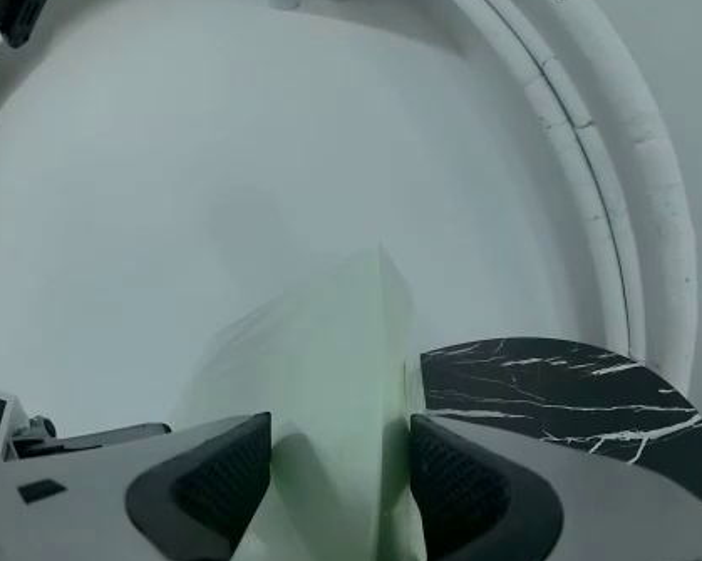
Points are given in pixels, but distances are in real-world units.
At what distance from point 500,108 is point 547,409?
2.971 feet

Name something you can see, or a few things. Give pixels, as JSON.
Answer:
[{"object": "sheet", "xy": [329, 444]}]

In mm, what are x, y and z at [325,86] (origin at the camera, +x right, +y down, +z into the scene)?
(-68, -577, 653)

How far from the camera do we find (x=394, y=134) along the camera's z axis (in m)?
0.68

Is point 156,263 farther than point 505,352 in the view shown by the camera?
Yes

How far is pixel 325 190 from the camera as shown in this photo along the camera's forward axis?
0.66 metres

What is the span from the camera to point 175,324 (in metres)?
0.60

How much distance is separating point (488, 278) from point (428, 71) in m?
0.70

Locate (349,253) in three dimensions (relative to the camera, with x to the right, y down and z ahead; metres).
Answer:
(-0.004, -0.071, 0.669)

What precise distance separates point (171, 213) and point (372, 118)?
0.63m

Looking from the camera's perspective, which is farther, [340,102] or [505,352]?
[340,102]

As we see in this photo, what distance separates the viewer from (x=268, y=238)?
25.25 inches

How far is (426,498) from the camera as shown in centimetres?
7.3

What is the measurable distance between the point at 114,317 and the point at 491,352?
100.9 centimetres

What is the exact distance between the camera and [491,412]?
1.149ft

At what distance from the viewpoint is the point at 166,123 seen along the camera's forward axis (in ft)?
1.92

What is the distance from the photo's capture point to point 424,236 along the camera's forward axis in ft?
2.28

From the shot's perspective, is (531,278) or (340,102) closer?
(340,102)
